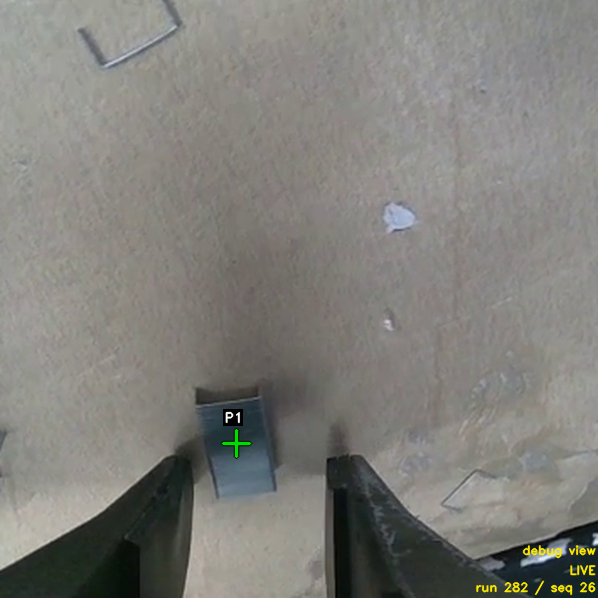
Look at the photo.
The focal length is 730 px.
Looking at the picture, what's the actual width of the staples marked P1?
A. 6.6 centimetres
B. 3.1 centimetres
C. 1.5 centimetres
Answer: C. 1.5 centimetres
